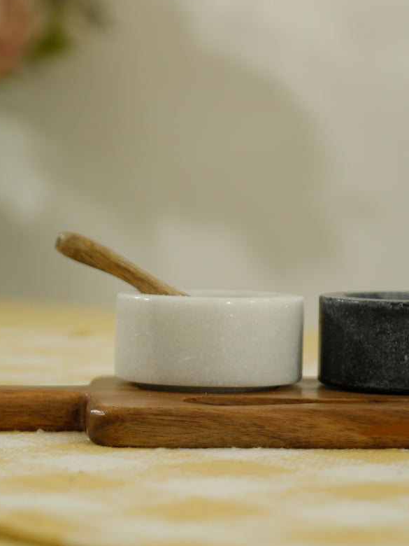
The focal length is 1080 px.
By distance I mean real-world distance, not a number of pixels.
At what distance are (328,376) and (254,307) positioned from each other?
7 centimetres

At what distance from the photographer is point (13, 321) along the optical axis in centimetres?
139

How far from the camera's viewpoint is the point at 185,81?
6.12ft

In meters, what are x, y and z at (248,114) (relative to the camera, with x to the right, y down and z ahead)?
(0.07, -0.26, 1.81)

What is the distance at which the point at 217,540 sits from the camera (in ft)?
1.21

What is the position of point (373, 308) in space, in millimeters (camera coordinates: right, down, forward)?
(99, 21, 635)

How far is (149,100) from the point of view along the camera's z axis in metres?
1.90

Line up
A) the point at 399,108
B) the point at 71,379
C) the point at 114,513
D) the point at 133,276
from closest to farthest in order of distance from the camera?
the point at 114,513 → the point at 133,276 → the point at 71,379 → the point at 399,108

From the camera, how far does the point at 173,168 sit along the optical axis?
6.18 feet

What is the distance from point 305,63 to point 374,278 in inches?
14.3

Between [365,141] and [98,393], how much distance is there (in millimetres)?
1176

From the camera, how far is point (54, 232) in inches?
80.3

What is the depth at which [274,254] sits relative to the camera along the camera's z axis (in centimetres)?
180

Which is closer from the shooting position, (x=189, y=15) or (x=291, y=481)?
(x=291, y=481)

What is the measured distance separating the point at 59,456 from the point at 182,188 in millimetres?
1351

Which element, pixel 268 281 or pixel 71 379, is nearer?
pixel 71 379

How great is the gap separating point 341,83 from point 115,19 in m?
0.44

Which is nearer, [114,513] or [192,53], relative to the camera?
[114,513]

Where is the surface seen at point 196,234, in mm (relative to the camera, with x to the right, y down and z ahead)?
(-14, -66, 1864)

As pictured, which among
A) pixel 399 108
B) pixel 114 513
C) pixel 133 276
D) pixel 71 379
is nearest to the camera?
pixel 114 513

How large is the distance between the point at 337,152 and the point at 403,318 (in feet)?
3.72

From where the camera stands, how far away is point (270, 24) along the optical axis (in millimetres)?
1788

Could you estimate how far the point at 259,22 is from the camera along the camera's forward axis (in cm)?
180
